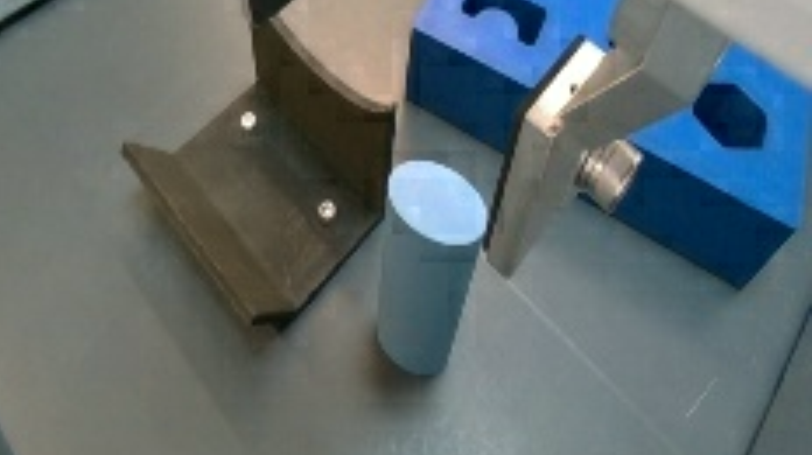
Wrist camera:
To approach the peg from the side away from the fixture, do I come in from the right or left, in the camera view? right
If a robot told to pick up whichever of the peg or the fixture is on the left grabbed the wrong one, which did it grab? the peg
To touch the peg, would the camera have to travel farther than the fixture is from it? no
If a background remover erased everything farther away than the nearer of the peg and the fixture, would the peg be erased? no
